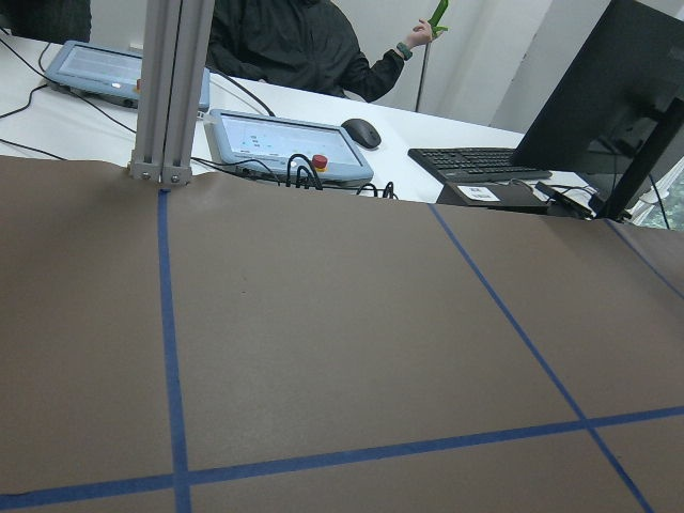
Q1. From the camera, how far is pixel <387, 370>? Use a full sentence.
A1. From the lens, pixel <387, 370> is about 39.3 cm away.

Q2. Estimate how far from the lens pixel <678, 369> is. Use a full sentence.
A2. Pixel <678, 369> appears at a camera distance of 47.8 cm.

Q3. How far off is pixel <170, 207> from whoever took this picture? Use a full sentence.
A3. Pixel <170, 207> has a depth from the camera of 42.8 cm.

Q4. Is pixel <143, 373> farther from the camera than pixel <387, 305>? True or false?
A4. False

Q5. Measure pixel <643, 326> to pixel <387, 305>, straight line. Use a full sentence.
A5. Measured point to point, pixel <643, 326> and pixel <387, 305> are 27.6 cm apart.

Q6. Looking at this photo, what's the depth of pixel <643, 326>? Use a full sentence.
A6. Pixel <643, 326> is at a depth of 49.9 cm.

